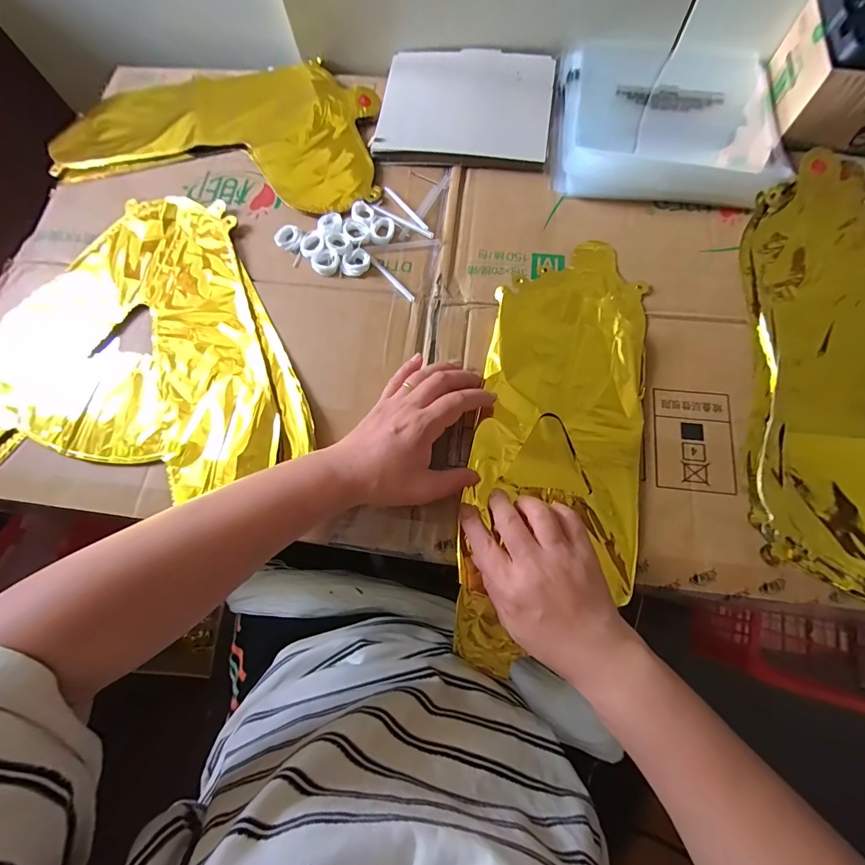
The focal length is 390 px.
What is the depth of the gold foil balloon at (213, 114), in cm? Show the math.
Edge pixels: (48, 145), (366, 145)
Physical size ≈ 38.1 cm
Apparent size = 366 - 48 = 318 px
Distance from the camera = focal length · physical size / apparent size = 390 · 38.1 / 318 = 46.7 cm
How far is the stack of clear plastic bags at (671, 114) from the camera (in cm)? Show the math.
Edge pixels: (552, 148), (790, 163)
Physical size ≈ 26.3 cm
Apparent size = √((790 - 552)² + (163 - 148)²) = 238 px
Distance from the camera = focal length · physical size / apparent size = 390 · 26.3 / 238 = 43.1 cm
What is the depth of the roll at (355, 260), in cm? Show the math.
Edge pixels: (340, 262), (371, 263)
Physical size ≈ 3.1 cm
Apparent size = √((371 - 340)² + (263 - 262)²) = 31 px
Distance from the camera = focal length · physical size / apparent size = 390 · 3.1 / 31 = 39.0 cm
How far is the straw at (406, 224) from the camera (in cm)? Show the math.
Edge pixels: (372, 208), (433, 236)
Physical size ≈ 7.2 cm
Apparent size = √((433 - 372)² + (236 - 208)²) = 67 px
Distance from the camera = focal length · physical size / apparent size = 390 · 7.2 / 67 = 41.9 cm
